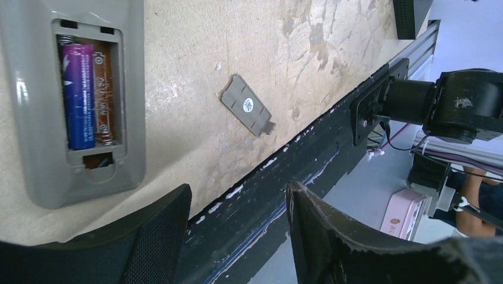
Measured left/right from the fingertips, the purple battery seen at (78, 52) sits 0.061 m left.
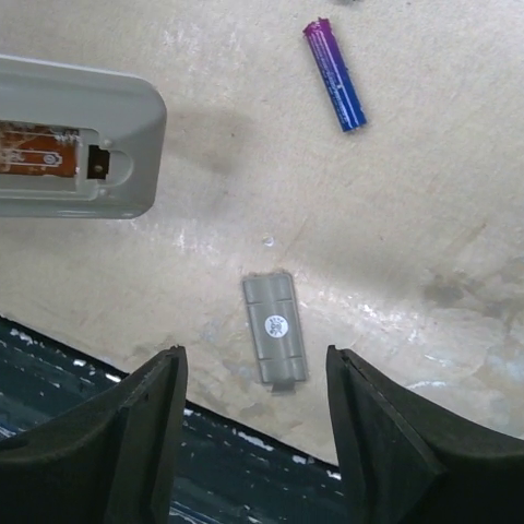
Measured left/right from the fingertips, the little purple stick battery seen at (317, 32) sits 0.023 m right.
